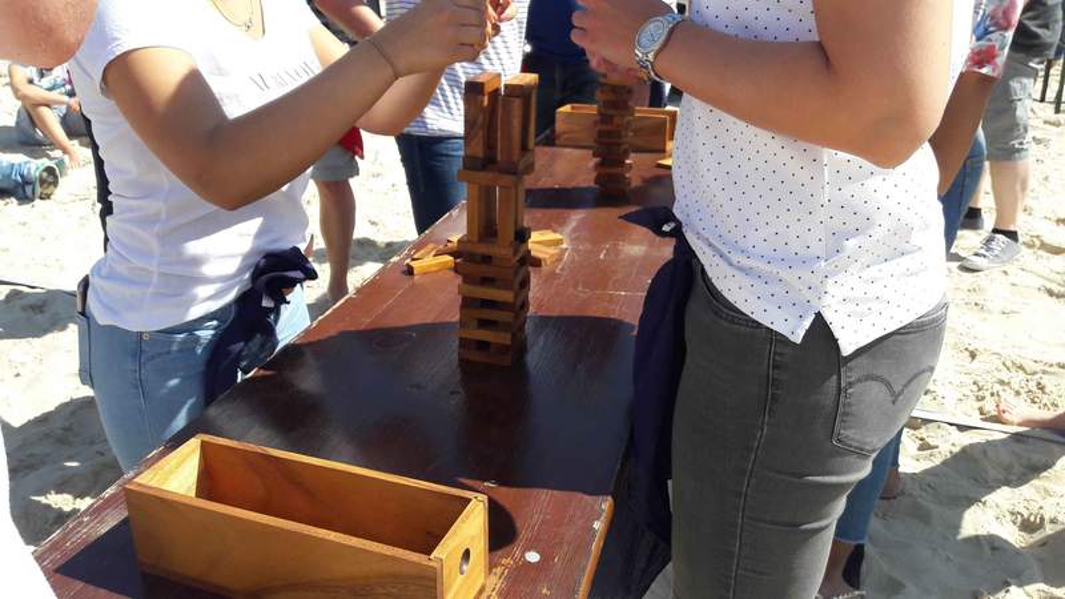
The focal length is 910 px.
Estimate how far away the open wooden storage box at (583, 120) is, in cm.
266.6
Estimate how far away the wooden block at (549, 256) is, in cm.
188.9
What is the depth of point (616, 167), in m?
2.299
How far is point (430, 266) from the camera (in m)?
1.826
